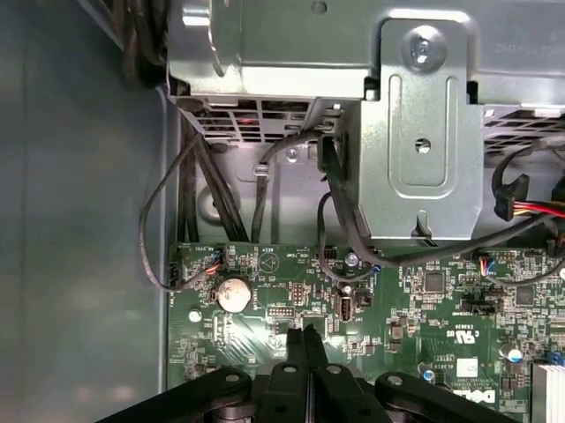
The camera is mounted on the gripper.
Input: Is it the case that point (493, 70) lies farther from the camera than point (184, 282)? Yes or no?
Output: No.
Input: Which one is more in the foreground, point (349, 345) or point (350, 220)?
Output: Point (350, 220).
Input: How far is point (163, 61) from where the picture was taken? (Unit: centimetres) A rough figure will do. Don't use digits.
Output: Fourteen centimetres.
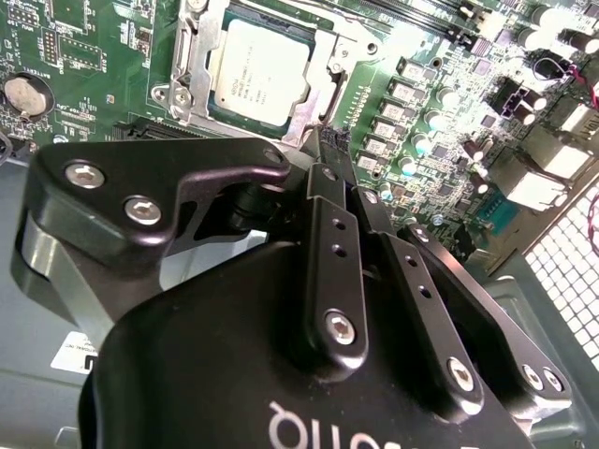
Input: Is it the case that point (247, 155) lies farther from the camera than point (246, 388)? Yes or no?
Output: Yes.
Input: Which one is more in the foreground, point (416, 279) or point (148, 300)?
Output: Point (148, 300).
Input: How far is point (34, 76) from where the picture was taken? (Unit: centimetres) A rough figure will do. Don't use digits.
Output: Nineteen centimetres.
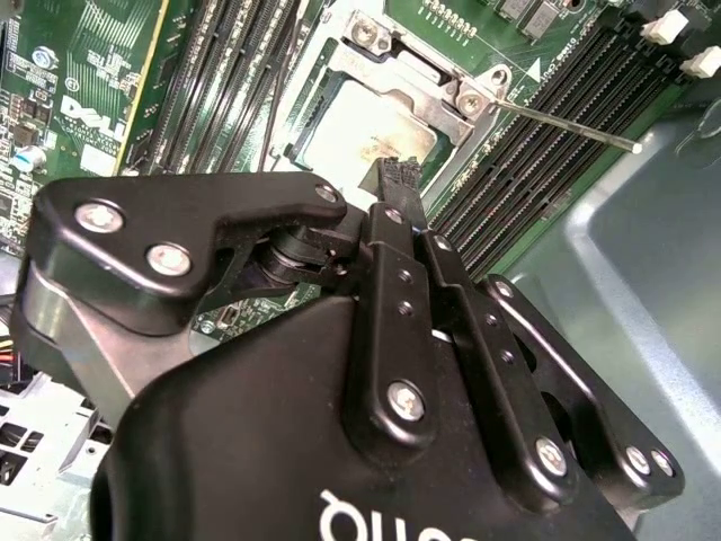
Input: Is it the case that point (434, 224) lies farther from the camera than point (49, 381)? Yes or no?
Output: No.
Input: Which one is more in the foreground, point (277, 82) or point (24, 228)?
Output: Point (277, 82).
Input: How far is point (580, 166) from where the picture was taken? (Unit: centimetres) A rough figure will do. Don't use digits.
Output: Eighteen centimetres.
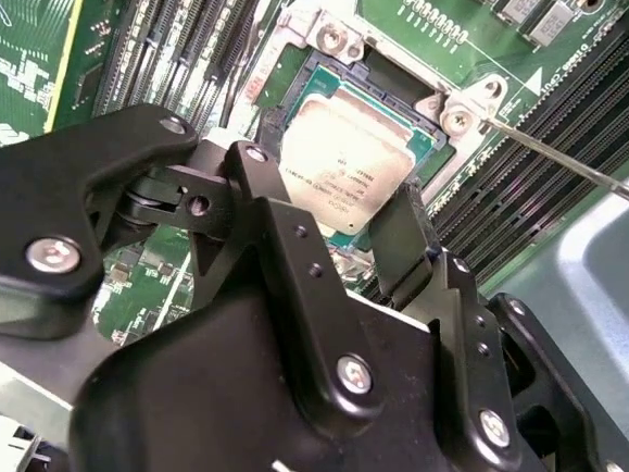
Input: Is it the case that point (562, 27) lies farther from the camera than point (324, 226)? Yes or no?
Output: No.
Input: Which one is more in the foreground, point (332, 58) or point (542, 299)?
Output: Point (332, 58).
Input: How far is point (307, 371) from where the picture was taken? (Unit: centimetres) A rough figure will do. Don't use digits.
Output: Seven centimetres.
